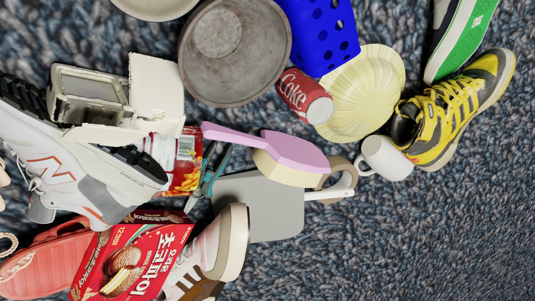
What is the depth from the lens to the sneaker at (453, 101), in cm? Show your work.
Opposite edges: (503, 47), (411, 162)
Actual span across the line of sight ≈ 24.4 cm
Apparent span = √((503 − 411)² + (162 − 47)²) = 147 px
Focal length ≈ 380 px
Depth = focal length × actual span / apparent span = 380 × 24.4 / 147 = 63.1 cm
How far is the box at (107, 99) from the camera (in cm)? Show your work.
Opposite edges: (48, 110), (183, 91)
Actual span across the line of sight ≈ 14.7 cm
Apparent span = √((183 − 48)² + (110 − 91)²) = 136 px
Depth = focal length × actual span / apparent span = 380 × 14.7 / 136 = 41.1 cm
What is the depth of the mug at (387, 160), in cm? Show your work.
Opposite edges: (353, 165), (414, 165)
Actual span across the line of sight ≈ 11.4 cm
Apparent span = 414 − 353 = 61 px
Depth = focal length × actual span / apparent span = 380 × 11.4 / 61 = 71.0 cm
